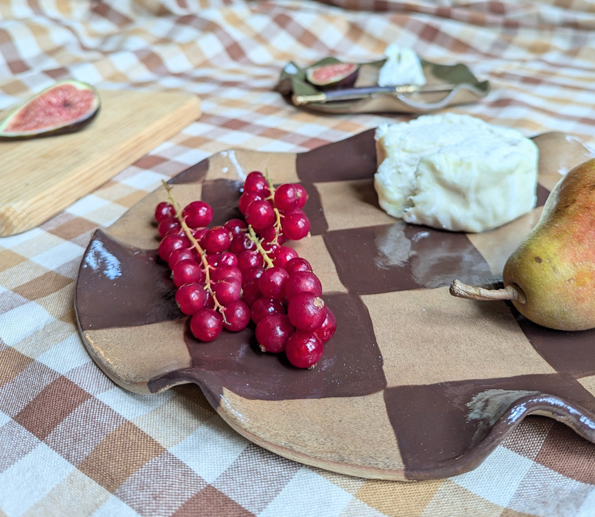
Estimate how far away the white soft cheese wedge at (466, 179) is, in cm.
20.8
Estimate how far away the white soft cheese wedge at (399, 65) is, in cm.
37.1
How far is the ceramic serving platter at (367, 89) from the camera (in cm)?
36.5
